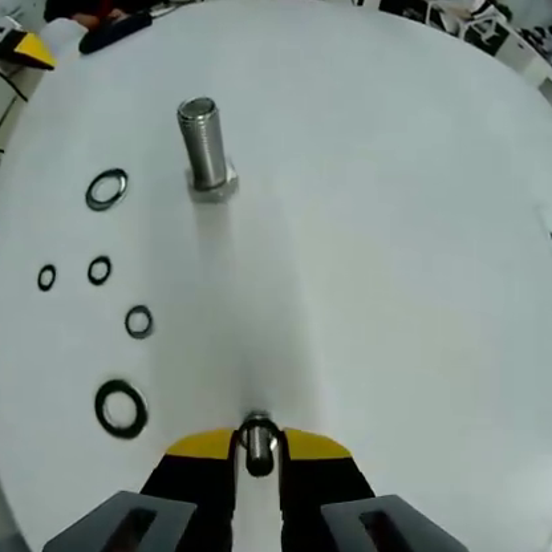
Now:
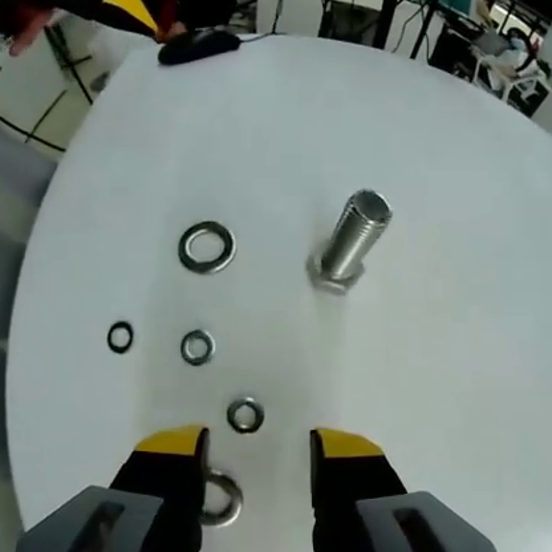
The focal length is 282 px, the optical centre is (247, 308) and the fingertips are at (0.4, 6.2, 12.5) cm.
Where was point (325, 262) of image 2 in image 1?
[196, 174]
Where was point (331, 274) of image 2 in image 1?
[204, 184]
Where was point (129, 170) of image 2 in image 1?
[53, 147]
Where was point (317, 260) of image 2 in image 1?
[191, 175]
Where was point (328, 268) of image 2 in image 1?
[201, 179]
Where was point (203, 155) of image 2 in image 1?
[111, 119]
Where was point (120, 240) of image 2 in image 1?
[45, 203]
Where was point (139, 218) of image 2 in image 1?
[60, 181]
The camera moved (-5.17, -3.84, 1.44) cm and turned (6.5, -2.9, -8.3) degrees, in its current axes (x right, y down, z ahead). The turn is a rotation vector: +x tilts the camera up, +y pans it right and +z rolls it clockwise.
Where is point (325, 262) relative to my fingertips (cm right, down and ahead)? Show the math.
In image 1: (196, 174)
Lens distortion: noticeable, but triangulation still works here
Corrected for the turn = (196, 174) rotated by (-6.5, 2.9, 8.3) degrees = (229, 207)
Parallax in x = 229 − 325 = -96 px
Pixels from centre = 229 − 247 = -18 px
Depth = (focal length × move right − pixels from centre × move ahead) ÷ parallax = (282 × (-5.17) − (-18) × 1.44) ÷ (-96) = (-1457.94 − (-25.92)) ÷ (-96) = -1432.02 ÷ (-96) = 14.9 cm
Right of the camera ≈ 4.3 cm
Down from the camera ≈ -2.6 cm
Offset = (right, down, depth) − fingertips = (4.3, -2.6, 14.9) − (0.4, 6.2, 12.5) = (3.9, -8.8, 2.4) cm
Is that point where the fingertips would close? no
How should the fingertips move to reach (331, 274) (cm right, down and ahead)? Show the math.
In image 1: (204, 184)
Lens distortion: small
Corrected for the turn = (204, 184) rotated by (-6.5, 2.9, 8.3) degrees = (235, 217)
Parallax in x = 235 − 331 = -96 px
Pixels from centre = 235 − 247 = -12 px
Depth = (focal length × move right − pixels from centre × move ahead) ÷ parallax = (282 × (-5.17) − (-12) × 1.44) ÷ (-96) = (-1457.94 − (-17.28)) ÷ (-96) = -1440.66 ÷ (-96) = 15.0 cm
Right of the camera ≈ 4.6 cm
Down from the camera ≈ -1.9 cm
Offset = (right, down, depth) − fingertips = (4.6, -1.9, 15.0) − (0.4, 6.2, 12.5) = (4.2, -8.1, 2.5) cm
Is that point where the fingertips would close? no
